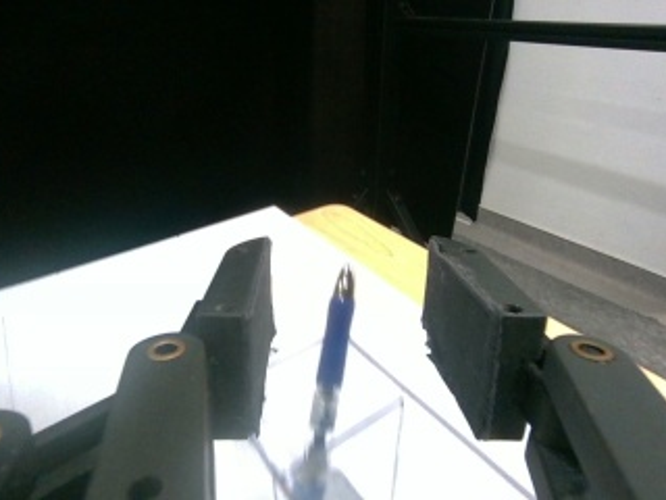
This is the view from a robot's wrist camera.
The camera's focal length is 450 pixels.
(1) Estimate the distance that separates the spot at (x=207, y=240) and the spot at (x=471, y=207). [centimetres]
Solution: 158 centimetres.
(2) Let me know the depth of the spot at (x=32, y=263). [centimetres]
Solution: 99 centimetres.
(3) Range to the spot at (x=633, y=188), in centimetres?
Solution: 141 centimetres.
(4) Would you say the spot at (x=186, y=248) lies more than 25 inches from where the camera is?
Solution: No.
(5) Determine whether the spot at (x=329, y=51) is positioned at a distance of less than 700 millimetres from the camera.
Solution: No.
